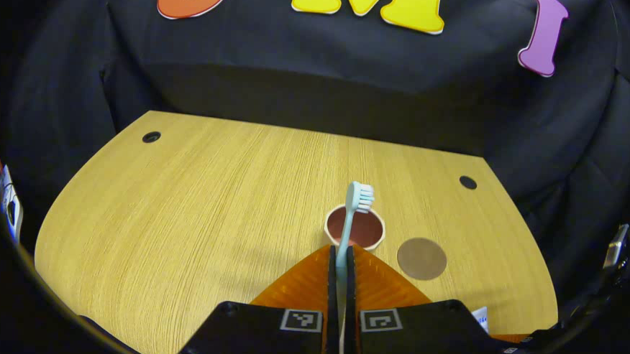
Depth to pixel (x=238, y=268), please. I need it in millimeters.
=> 317 millimeters.
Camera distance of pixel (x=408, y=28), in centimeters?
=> 42.2 centimeters.
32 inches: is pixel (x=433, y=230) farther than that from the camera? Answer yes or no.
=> No.
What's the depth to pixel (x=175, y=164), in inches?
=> 18.5 inches.
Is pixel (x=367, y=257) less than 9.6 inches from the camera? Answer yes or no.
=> Yes.
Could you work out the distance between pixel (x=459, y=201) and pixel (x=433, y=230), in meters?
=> 0.153 meters.
